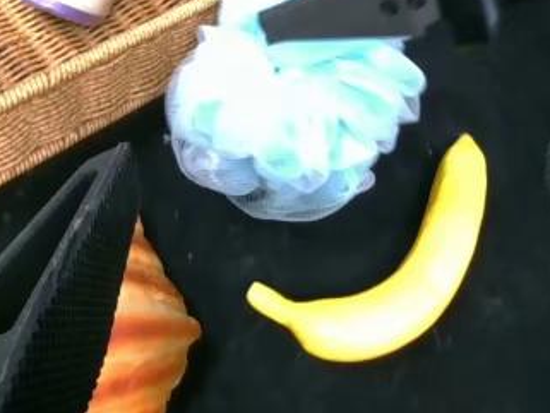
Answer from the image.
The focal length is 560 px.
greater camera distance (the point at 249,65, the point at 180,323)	point at 180,323
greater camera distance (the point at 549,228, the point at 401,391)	point at 549,228
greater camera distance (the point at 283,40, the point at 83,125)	point at 83,125
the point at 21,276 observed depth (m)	0.088
